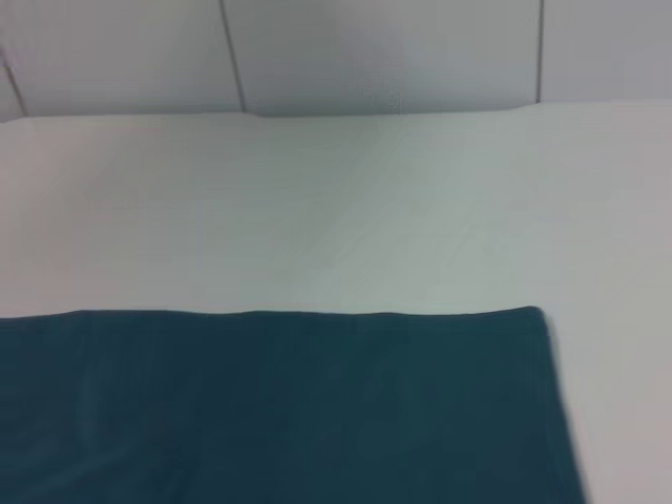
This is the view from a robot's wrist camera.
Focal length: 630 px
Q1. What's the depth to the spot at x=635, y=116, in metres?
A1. 0.683 metres

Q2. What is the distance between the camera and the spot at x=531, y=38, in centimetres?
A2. 69.2 centimetres

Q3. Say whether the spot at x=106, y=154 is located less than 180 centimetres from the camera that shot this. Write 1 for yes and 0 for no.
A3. 1

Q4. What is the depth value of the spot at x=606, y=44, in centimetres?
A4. 67.6 centimetres

